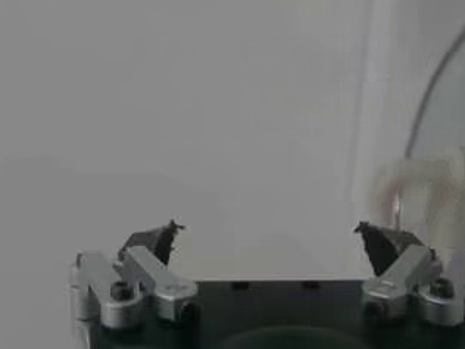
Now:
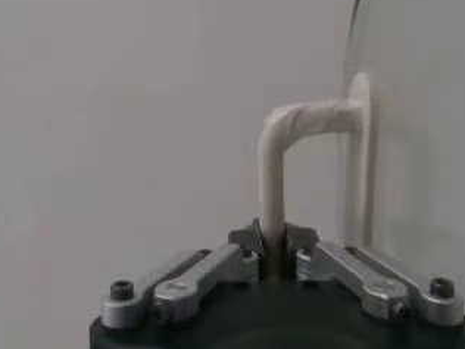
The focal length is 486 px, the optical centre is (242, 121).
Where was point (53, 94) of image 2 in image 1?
out of view
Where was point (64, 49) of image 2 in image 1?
out of view
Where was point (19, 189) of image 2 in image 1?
out of view
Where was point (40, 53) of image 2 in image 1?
out of view
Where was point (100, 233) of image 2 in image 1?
out of view
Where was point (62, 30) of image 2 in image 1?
out of view
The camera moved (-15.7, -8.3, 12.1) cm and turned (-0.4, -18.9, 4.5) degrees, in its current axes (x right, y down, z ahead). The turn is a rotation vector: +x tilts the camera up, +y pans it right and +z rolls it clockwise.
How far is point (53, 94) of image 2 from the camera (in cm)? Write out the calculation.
In image 1: out of view, so can't triangulate
Depth ≈ 52.2 cm
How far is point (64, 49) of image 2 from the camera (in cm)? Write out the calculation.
In image 1: out of view, so can't triangulate
Depth ≈ 52.2 cm
